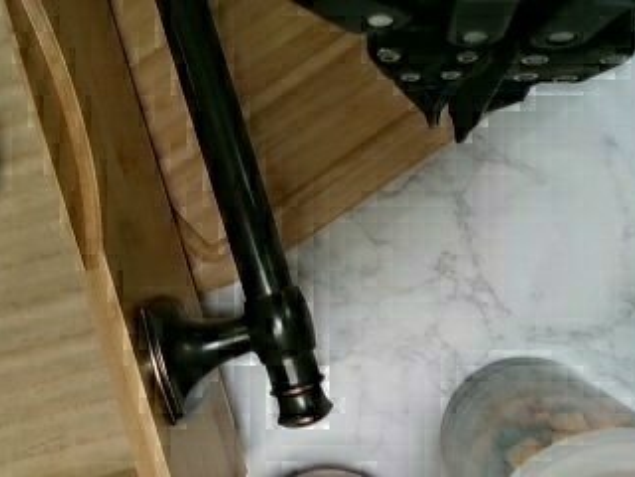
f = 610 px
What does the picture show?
A dark metal bar handle mounted on a wooden piece, with a wooden board and a clear container on a white marble-patterned surface, and a black gripper at the top.
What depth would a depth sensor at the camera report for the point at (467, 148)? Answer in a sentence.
That's 33.7 centimetres.
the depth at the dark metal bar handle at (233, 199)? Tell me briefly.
26.1 centimetres.
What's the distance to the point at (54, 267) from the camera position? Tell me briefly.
About 33.0 centimetres.
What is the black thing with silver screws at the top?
The robot's gripper
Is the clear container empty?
No, it has something inside
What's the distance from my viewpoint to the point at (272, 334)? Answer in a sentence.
I'd say 25.5 centimetres.
